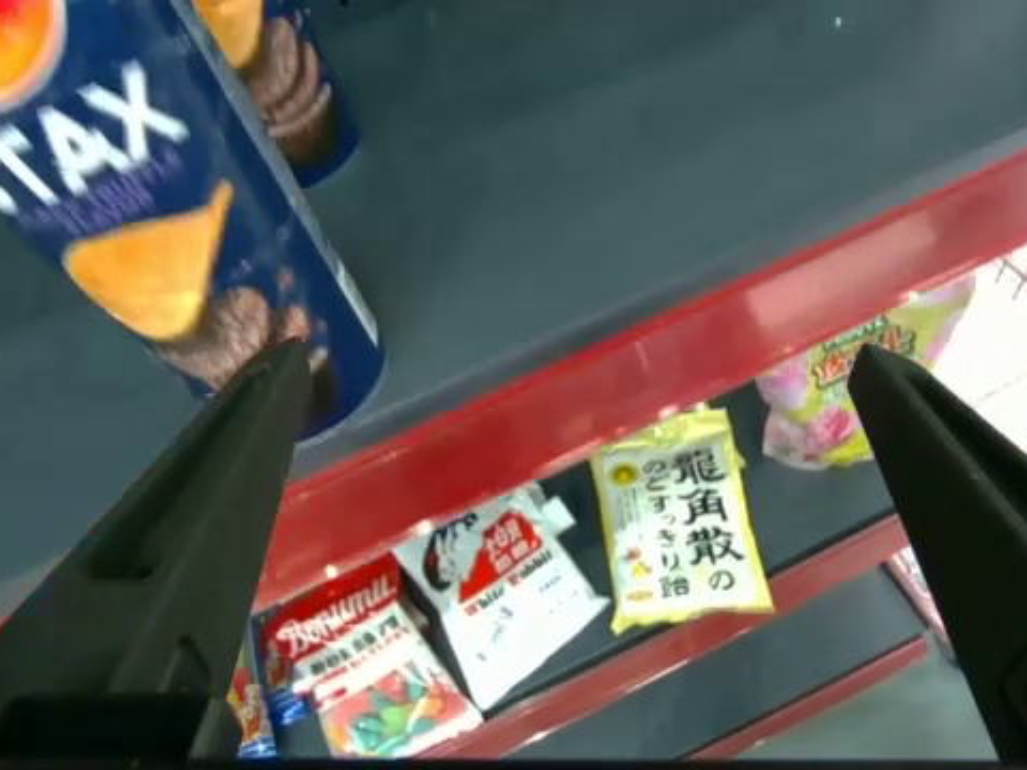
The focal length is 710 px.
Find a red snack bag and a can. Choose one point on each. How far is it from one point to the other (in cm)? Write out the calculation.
Red snack bag: at (369, 672), depth ~ 58.5 cm
Can: at (73, 99), depth ~ 14.4 cm
Offset in the image plane ~ 28.6 cm
Depth offset = 58.5 - 14.4 = 44.1 cm
Straight-line distance = sqrt(offset in the image plane**2 + depth offset**2) = sqrt(28.6**2 + 44.1**2) = 52.6 cm
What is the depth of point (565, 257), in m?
0.267
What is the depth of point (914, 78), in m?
0.287
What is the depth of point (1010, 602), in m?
0.086
